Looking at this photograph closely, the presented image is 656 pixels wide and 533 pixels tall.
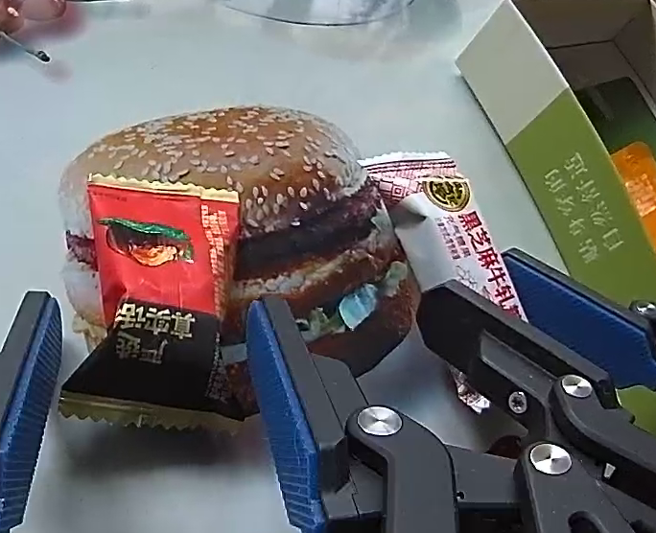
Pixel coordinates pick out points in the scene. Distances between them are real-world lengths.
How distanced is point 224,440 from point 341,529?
0.06 metres

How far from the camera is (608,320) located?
139 millimetres

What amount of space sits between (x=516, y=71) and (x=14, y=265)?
0.17 metres

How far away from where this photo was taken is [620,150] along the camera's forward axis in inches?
8.66

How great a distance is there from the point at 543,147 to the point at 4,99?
16.9 centimetres

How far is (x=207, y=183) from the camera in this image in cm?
15.0

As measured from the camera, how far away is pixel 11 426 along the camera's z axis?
0.245 ft

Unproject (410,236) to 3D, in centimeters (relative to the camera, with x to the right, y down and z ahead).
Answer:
(2.1, -0.7, 15.1)

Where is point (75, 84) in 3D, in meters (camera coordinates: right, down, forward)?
(-0.067, -0.049, 0.143)

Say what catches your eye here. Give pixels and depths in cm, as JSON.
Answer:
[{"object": "packet", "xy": [451, 227], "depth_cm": 15.2}]

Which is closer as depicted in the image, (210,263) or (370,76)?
(210,263)

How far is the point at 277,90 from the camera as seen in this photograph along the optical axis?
0.17m

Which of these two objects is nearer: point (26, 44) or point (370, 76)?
point (26, 44)

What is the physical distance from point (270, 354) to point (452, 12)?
18.4 cm

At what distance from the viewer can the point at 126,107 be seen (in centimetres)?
14.7

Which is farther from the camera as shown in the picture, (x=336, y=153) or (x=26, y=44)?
(x=336, y=153)

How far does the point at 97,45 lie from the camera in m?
0.15

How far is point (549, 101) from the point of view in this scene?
0.18 metres
